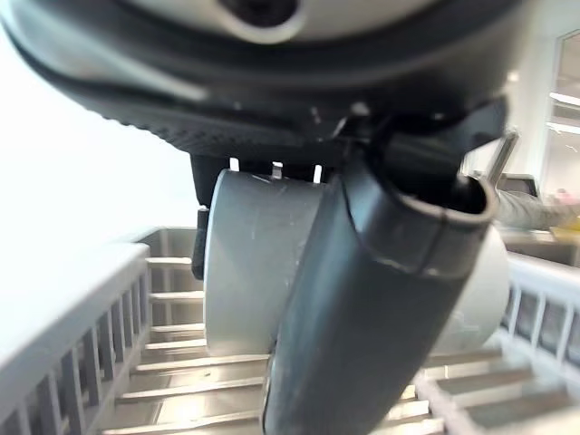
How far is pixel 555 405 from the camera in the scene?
13.1 centimetres

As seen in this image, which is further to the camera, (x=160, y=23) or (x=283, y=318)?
(x=283, y=318)

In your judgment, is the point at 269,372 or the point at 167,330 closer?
the point at 269,372

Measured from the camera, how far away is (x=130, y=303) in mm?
148

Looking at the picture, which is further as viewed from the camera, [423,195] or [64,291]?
[64,291]

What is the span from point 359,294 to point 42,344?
10.0 cm

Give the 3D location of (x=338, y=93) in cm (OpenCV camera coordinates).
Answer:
(0.7, -2.6, 5.3)

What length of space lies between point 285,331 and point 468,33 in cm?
7.3

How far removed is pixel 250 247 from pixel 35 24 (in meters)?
0.06

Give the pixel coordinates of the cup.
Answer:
(258,262)

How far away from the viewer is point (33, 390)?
8.4 centimetres

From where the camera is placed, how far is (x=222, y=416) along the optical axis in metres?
0.15

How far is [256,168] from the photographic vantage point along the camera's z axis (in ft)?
0.33

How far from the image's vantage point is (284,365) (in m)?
0.08

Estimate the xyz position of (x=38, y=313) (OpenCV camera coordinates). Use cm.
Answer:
(-9.1, 3.0, 9.5)

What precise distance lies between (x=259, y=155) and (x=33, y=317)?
0.306 ft

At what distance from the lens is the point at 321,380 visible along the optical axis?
0.07 metres

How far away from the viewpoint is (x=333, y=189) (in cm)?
6.7
